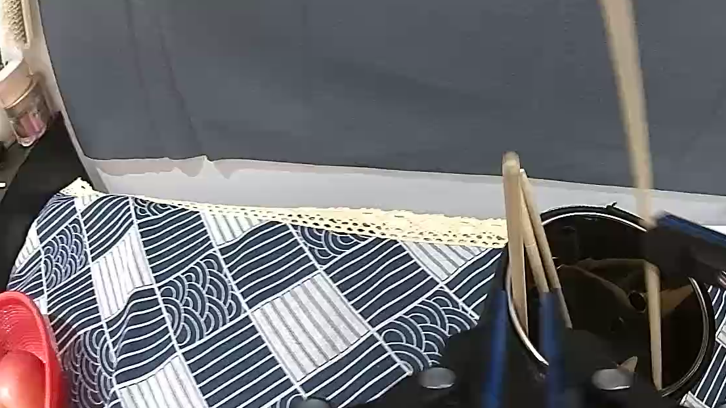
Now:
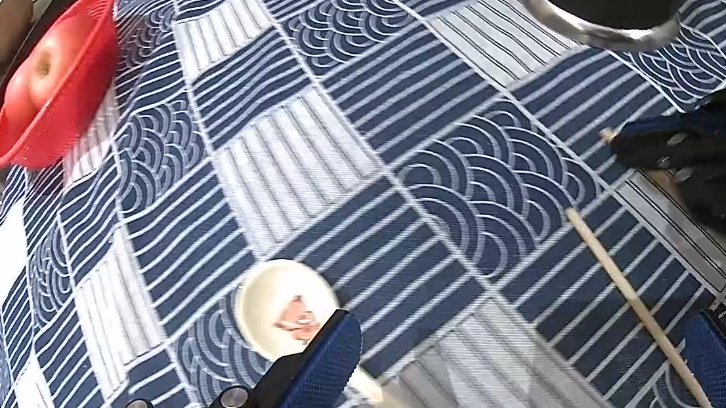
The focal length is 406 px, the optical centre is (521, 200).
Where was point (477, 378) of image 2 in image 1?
out of view
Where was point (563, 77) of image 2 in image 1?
out of view
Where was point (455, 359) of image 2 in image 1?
out of view
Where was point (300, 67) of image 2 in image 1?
out of view
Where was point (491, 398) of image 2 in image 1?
out of view
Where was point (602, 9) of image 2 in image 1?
out of view
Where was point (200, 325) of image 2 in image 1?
out of view
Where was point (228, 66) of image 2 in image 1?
out of view
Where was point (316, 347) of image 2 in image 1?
on the gripper
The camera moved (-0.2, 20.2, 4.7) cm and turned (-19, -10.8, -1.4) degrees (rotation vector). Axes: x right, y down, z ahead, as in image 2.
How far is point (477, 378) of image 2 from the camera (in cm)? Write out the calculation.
Same point in image 1: out of view, so can't triangulate
Depth ≈ 14.9 cm
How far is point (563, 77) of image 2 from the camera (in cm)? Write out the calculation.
Same point in image 1: out of view, so can't triangulate
Depth ≈ 21.9 cm
